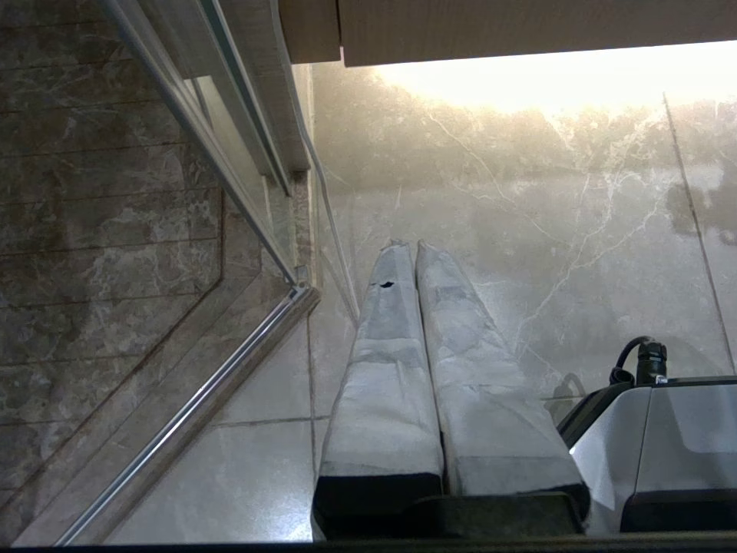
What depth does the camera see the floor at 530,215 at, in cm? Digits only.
42.2
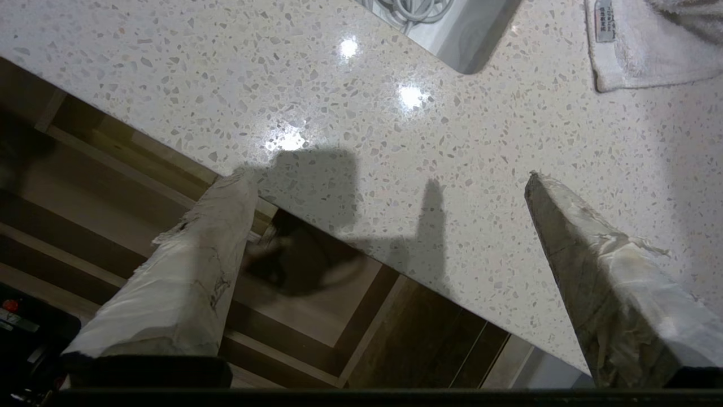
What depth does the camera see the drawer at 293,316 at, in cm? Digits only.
75.0
